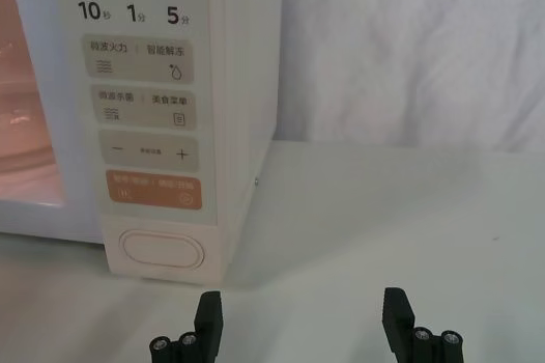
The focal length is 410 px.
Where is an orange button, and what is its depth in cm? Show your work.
Position in the image: (158, 190)
Opposite edges: (108, 185), (202, 194)
Size in pixels = √((202 - 108)² + (194 - 185)²) = 94 px
True size ≈ 5.8 cm
Distance = focal length × true size / size in pixels = 410 × 5.8 / 94 = 25.3 cm
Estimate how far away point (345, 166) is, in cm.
47.5
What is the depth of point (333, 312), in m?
0.283
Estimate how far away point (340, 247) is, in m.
0.346
